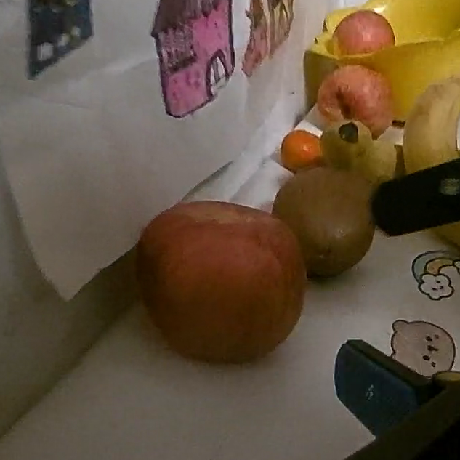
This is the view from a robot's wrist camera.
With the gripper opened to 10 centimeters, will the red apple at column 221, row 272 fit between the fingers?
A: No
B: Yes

B: Yes

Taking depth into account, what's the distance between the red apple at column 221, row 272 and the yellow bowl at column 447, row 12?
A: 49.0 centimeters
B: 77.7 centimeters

A: 49.0 centimeters

